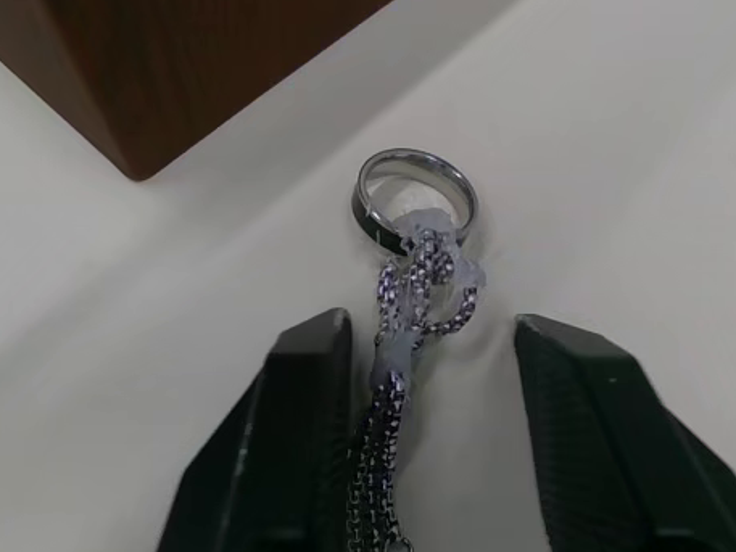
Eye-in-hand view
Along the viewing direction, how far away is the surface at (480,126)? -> It's 5.1 inches away.
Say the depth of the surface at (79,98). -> Depth: 4.0 inches.
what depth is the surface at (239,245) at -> Its depth is about 4.4 inches.
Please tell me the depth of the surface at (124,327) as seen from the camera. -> It's 4.1 inches away.
